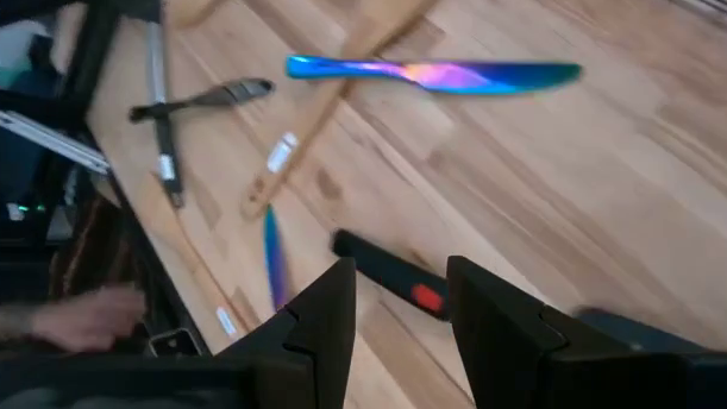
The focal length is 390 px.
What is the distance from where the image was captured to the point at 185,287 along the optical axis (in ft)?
1.488

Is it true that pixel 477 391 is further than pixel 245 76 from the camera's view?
No

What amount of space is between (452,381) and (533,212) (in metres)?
0.131

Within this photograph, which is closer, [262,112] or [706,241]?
[706,241]

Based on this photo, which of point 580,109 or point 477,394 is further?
point 580,109

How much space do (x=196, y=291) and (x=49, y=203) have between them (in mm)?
463

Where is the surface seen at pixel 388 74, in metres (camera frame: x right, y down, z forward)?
(0.019, -0.098, 0.289)

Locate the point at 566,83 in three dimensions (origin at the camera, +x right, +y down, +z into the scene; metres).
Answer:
(0.122, -0.073, 0.228)

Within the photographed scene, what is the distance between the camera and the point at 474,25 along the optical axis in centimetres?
26.0

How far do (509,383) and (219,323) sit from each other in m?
0.403

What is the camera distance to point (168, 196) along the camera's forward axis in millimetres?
467

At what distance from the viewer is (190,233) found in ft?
1.470

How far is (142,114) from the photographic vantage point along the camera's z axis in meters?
0.460

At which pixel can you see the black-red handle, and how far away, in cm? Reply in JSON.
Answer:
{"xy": [392, 276], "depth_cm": 27.0}

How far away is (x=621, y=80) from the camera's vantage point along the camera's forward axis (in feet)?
0.704

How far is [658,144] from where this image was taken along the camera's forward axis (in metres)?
0.205

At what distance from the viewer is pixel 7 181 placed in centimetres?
67.7

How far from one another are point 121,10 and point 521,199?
0.547m
